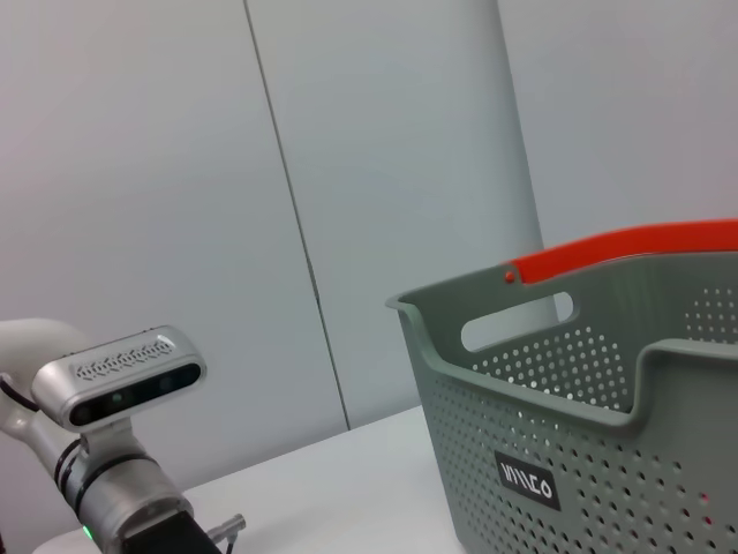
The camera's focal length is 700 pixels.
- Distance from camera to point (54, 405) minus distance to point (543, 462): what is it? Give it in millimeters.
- 65 mm
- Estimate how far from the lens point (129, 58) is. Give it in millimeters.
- 774 mm
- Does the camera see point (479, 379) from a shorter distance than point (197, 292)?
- yes
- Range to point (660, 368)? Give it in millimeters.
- 263 mm
